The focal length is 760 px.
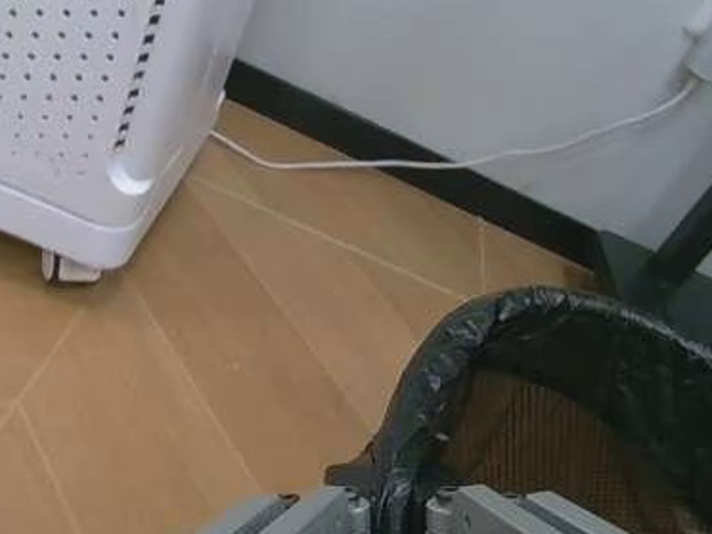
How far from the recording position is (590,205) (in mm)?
1112

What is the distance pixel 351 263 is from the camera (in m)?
0.896

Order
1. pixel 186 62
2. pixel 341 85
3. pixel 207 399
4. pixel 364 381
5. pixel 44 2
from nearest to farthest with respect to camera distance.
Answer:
1. pixel 44 2
2. pixel 186 62
3. pixel 207 399
4. pixel 364 381
5. pixel 341 85

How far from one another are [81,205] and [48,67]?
107 millimetres

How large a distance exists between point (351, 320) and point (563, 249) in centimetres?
47.0

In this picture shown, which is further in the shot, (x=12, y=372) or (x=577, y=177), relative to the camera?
(x=577, y=177)

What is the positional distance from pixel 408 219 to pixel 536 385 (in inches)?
30.32

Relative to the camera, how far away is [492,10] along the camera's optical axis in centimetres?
98.8

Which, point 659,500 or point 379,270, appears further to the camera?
point 379,270

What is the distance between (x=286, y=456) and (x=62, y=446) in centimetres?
17.9

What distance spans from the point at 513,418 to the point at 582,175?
870 mm

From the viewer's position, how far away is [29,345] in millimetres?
601

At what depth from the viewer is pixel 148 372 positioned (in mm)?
633

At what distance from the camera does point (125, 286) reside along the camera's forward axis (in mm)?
704

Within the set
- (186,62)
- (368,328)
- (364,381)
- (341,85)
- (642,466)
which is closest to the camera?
(642,466)

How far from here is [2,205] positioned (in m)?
0.589

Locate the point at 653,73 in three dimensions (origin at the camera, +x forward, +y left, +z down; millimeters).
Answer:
(1004, -391, -253)

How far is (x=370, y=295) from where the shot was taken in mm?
864

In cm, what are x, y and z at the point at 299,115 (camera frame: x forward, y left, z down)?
(108.2, 8.0, -21.3)

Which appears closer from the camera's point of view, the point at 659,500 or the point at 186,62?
the point at 659,500

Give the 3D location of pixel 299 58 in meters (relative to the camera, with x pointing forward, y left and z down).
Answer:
(1.050, 0.078, -0.285)

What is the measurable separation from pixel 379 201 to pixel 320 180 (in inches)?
3.46

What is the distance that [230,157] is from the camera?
3.170 ft
